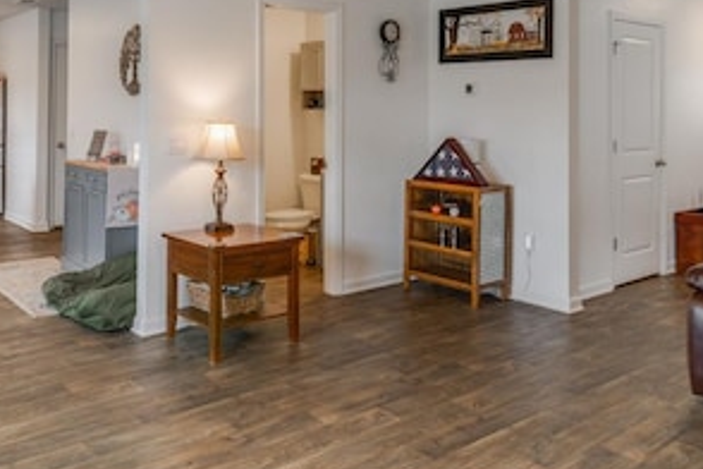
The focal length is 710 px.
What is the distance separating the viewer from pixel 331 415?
10.9 feet

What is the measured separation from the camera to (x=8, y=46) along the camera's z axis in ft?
27.1

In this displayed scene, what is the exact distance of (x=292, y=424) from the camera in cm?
321

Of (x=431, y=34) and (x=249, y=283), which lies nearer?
(x=249, y=283)

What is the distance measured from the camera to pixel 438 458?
116 inches

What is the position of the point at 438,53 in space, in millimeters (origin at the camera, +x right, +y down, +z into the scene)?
(715, -1495, 5691)

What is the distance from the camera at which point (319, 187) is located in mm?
6206

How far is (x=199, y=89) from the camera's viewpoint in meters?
4.39

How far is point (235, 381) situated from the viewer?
145 inches

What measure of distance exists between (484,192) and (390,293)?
1054mm

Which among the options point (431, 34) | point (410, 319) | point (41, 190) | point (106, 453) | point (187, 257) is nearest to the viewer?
point (106, 453)

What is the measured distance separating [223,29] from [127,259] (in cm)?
176

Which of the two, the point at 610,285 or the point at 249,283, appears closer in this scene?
the point at 249,283

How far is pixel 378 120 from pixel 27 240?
13.1 feet

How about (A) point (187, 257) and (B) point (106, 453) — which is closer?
(B) point (106, 453)

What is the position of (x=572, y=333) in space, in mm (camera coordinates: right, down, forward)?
(1361, 585, 4578)

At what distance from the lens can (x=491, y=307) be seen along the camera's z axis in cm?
518

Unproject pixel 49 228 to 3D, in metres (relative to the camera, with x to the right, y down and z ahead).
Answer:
(-3.32, -0.09, 7.70)

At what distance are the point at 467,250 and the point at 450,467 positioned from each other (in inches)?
100

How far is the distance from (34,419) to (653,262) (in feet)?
16.1

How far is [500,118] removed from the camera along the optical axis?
5298mm

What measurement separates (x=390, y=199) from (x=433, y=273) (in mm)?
668

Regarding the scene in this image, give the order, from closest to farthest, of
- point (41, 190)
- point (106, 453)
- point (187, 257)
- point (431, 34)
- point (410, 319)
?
1. point (106, 453)
2. point (187, 257)
3. point (410, 319)
4. point (431, 34)
5. point (41, 190)
